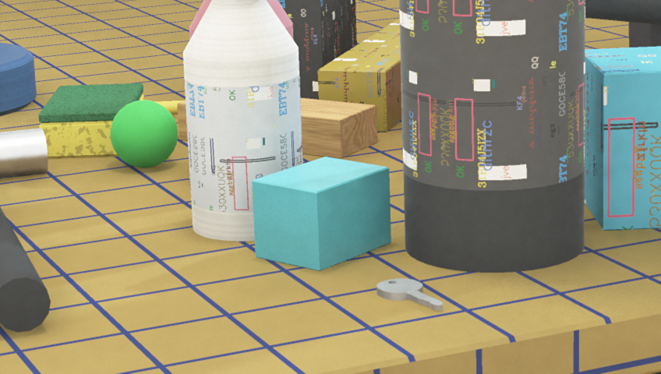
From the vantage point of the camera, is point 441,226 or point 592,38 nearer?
point 441,226

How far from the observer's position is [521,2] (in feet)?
2.658

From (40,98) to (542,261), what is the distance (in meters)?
0.529

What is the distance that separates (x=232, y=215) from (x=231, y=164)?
0.027m

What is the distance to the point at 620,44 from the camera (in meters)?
1.392

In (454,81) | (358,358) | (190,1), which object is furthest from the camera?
(190,1)

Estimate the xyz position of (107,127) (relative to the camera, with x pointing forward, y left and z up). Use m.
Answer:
(1.084, 0.135, 0.036)

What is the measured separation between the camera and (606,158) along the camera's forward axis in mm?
892

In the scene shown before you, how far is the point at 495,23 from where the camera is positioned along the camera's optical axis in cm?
81.2

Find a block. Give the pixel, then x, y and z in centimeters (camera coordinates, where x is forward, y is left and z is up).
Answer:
(321, 213), at (84.8, 0.4, -1.2)

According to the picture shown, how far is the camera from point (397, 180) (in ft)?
3.324

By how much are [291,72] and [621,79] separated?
0.164 metres

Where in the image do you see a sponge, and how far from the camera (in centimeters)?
(84, 118), 108.3 centimeters

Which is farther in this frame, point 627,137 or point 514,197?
point 627,137

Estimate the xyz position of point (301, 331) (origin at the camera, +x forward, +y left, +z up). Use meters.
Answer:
(0.772, 0.013, -0.062)

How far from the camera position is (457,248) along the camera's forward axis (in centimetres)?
84.4

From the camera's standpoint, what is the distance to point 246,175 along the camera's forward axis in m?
0.898

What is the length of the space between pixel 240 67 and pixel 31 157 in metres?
0.206

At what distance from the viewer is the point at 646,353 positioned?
78.6 centimetres
